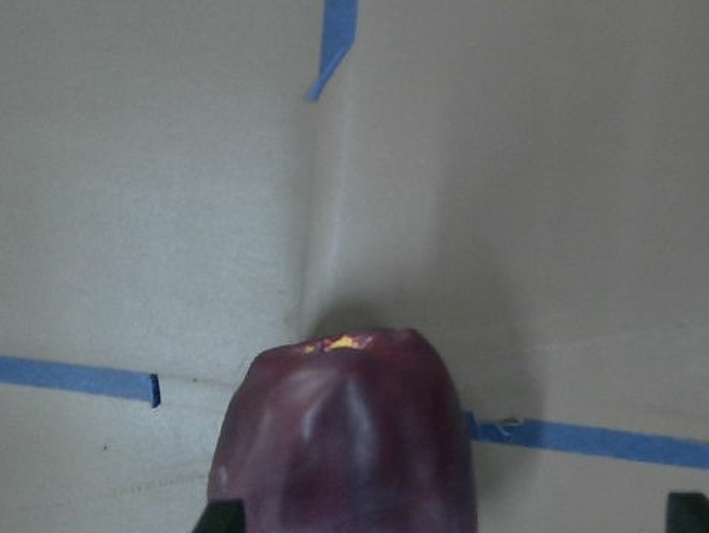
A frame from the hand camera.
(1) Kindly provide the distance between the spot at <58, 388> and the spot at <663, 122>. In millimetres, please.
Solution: It comes to 214 mm.
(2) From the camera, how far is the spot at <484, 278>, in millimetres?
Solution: Roughly 214 mm.
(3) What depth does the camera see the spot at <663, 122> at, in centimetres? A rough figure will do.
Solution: Depth: 20 cm.
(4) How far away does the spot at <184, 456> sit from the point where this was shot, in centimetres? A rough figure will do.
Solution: 24 cm.
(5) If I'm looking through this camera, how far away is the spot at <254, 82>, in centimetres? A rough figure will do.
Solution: Looks like 21 cm.
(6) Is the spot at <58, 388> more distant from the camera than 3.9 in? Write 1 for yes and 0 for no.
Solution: 1
